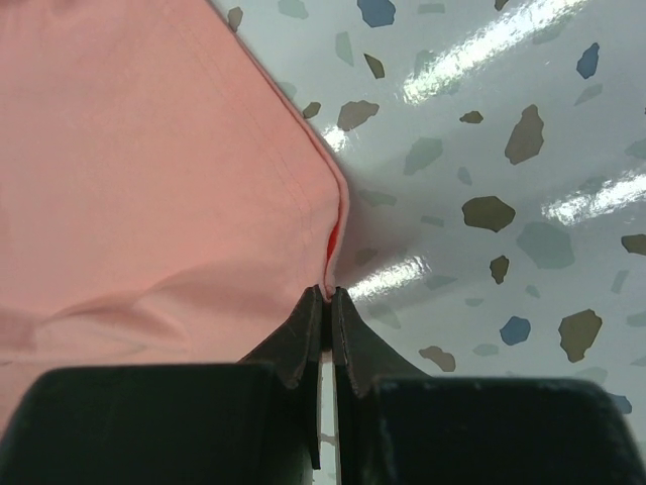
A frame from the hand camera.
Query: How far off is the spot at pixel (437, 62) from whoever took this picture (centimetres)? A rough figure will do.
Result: about 16 cm
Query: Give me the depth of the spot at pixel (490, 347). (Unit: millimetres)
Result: about 191 mm
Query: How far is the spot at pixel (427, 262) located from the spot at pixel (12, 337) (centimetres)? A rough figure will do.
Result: about 36 cm
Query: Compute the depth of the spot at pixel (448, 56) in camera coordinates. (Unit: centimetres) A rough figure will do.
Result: about 16 cm
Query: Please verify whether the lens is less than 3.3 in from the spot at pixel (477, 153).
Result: no
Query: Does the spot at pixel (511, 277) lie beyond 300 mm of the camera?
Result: no
